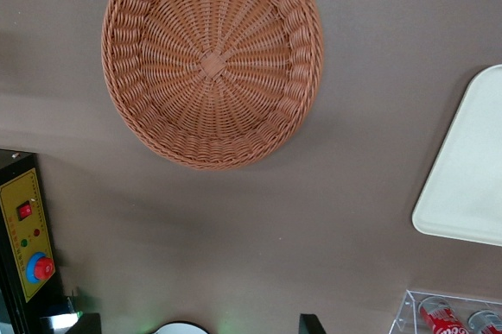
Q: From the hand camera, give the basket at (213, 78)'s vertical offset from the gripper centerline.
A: up: 19.1 cm
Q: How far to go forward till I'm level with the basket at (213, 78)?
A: ~36.5 cm
